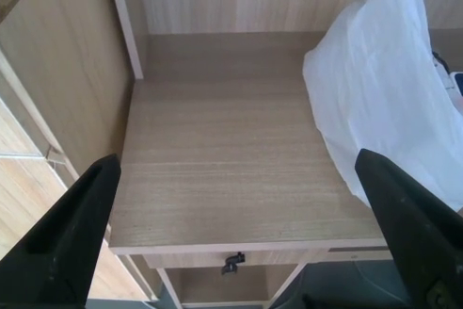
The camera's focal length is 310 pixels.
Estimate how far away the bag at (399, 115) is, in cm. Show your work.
Physical span ≈ 15.6 cm
Opposite edges: (329, 150), (446, 93)
Span in the image = √((446 − 329)² + (150 − 93)²) = 130 px
Depth = focal length × physical span ÷ span in the image = 310 × 15.6 ÷ 130 = 37.2 cm
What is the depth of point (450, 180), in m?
0.332
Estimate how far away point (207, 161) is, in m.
0.455
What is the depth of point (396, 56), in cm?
34.9
